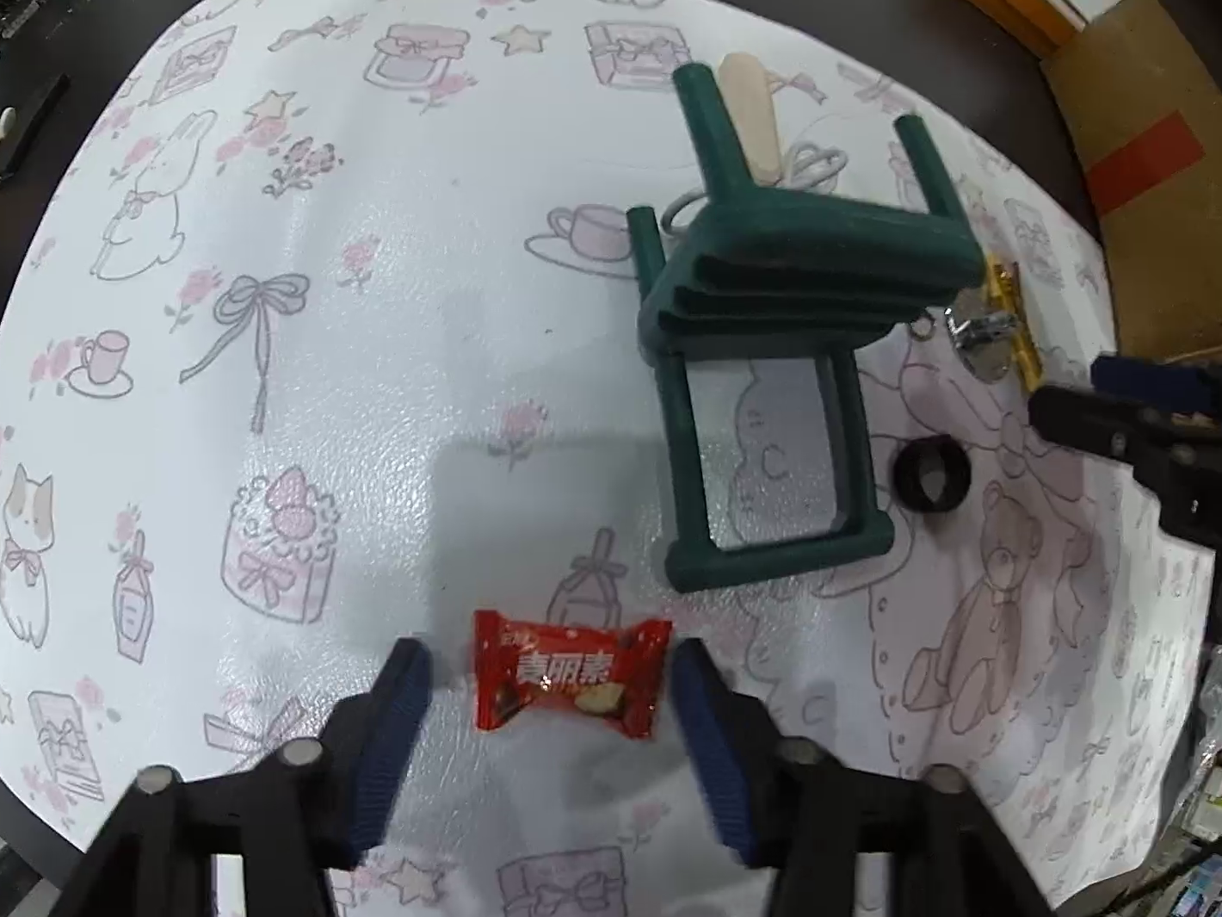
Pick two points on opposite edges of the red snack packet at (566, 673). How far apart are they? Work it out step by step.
Physical size ~ 4.3 cm
Opposite edges: (475, 669), (660, 679)
Size in pixels = sqrt((660 - 475)**2 + (679 - 669)**2) = 185 px
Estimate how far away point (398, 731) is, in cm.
8.8
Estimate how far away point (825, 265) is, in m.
0.07
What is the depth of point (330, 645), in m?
0.12
